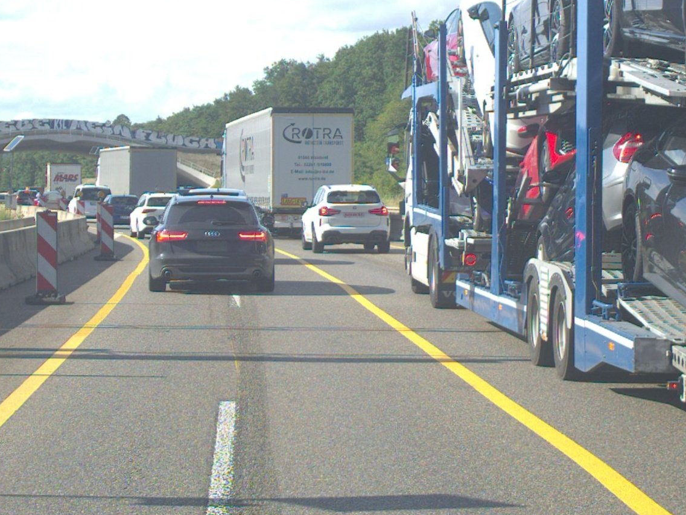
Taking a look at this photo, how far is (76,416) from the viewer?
13.6 meters

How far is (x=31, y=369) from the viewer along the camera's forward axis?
17.0m

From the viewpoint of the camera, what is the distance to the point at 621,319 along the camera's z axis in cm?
1474

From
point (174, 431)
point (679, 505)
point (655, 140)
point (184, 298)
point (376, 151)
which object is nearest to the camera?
point (679, 505)

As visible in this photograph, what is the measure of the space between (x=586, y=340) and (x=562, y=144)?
4153 mm

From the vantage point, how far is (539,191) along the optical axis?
22.2 metres

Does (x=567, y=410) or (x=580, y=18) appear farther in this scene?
(x=580, y=18)

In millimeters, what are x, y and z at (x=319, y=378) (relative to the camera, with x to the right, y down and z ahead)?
(-192, 962, 16649)

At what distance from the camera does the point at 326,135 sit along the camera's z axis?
63.1 m

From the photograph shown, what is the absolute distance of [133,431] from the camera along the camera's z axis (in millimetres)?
13017

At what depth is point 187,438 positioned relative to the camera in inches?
491

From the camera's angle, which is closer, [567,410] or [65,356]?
[567,410]

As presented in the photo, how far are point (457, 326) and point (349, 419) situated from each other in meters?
9.13

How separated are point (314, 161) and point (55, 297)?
36.3 metres

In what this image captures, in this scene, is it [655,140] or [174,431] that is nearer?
[174,431]

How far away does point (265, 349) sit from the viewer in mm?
19590

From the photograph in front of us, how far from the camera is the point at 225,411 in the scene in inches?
554

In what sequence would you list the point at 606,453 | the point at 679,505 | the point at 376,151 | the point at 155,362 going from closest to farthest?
the point at 679,505, the point at 606,453, the point at 155,362, the point at 376,151

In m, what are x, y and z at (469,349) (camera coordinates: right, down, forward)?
(1.20, 0.87, 19.78)

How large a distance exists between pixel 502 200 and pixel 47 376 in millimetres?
9120

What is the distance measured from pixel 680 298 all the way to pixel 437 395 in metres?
1.90

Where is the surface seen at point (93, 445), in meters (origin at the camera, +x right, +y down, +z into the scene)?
(-1.47, 1.10, 12.18)

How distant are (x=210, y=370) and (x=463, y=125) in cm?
849
